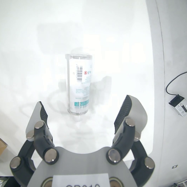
- z offset the point at (26, 112) from the point at (47, 167): 12.7 cm.
- real distance the point at (19, 109) to the point at (9, 144): 15.2 cm.
- Euclidean distance the point at (26, 112) to the point at (11, 99): 4.1 cm.
- depth at the point at (9, 144): 22.8 cm.
- farther object (the point at (8, 169) | the point at (0, 101)): The point at (8, 169).
- camera range to the point at (19, 109): 17.8 cm.
- line length the point at (8, 169) to the point at (47, 167): 45.6 cm.
